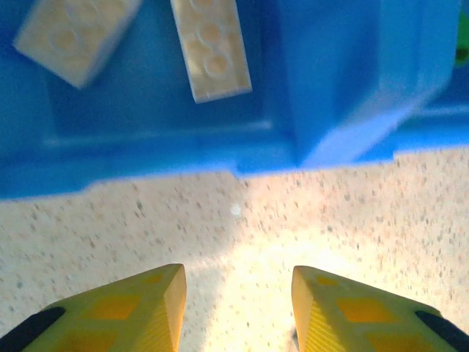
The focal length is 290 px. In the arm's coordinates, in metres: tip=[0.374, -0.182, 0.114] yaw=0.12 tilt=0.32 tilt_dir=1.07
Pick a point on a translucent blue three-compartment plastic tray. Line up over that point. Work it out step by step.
Translucent blue three-compartment plastic tray: at (342, 70)
Where the gripper would land: (210, 195)
Error right in the image ≈ 0.036 m
Error up in the image ≈ 0.067 m
Image right, in the arm's axes = (cos(yaw), sin(yaw)) = (cos(0.12), sin(0.12)) = (0.993, 0.120)
Image up, in the arm's axes = (-sin(yaw), cos(yaw)) = (-0.120, 0.993)
Move = error right * image right + error up * image up = 0.036 * (0.993, 0.120) + 0.067 * (-0.120, 0.993) = (0.028, 0.071) m
New position = tip + move = (0.374, -0.182) + (0.028, 0.071) = (0.402, -0.111) m
Distance to move = sqrt(0.028^2 + 0.071^2) = 0.076 m
Already lined up (within 0.02 m)? 0.076 >= 0.02, so no
